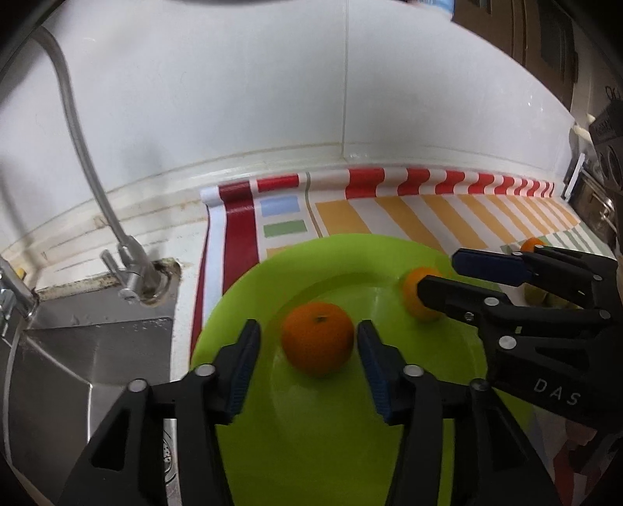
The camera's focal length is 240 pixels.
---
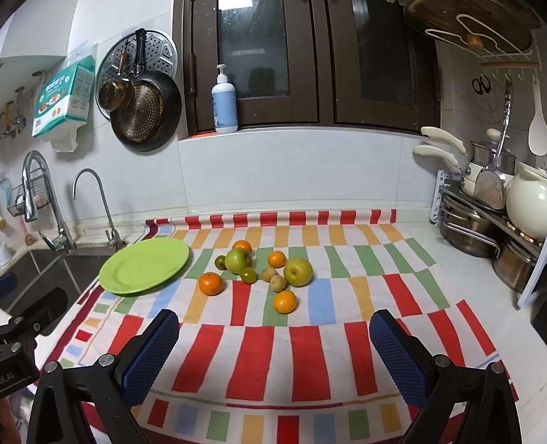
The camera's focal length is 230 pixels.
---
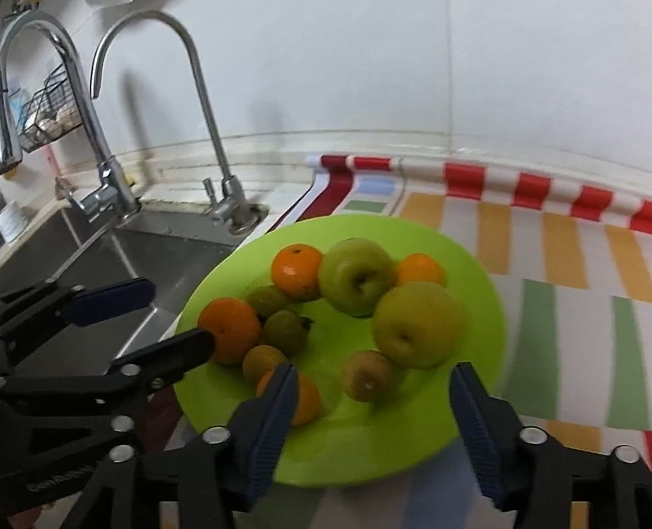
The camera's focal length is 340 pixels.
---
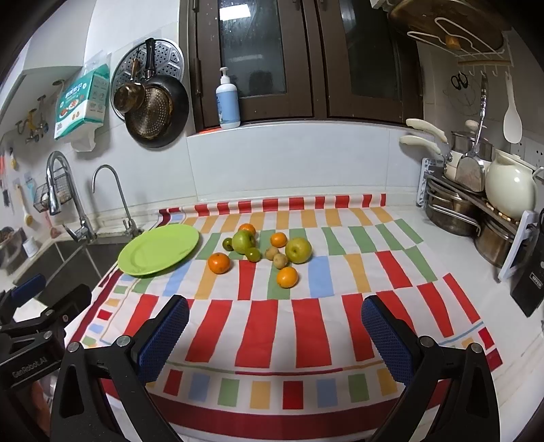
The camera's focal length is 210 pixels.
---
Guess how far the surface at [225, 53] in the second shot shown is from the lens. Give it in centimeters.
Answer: approximately 52.0 cm
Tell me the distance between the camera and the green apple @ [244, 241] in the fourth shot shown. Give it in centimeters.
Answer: approximately 41.2 cm
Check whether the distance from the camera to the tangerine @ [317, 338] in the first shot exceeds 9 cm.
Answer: yes
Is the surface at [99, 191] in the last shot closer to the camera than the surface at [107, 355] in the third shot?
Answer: no
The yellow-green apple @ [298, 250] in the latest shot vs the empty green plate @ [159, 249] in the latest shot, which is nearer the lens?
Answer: the yellow-green apple
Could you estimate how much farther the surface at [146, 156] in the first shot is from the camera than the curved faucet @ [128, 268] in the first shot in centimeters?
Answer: approximately 3.0 cm
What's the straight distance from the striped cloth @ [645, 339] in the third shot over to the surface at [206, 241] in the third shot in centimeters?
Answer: approximately 44.2 cm
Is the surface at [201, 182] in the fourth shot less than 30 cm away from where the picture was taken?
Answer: no
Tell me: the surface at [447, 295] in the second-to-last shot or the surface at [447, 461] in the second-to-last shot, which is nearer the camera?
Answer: the surface at [447, 461] in the second-to-last shot
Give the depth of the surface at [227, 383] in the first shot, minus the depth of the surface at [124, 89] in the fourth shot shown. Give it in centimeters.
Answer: -27.3 cm
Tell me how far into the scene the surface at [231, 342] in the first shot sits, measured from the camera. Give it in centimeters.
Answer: approximately 13.2 cm
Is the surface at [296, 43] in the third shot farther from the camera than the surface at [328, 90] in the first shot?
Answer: yes
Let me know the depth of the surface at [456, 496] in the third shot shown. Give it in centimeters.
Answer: approximately 12.9 cm
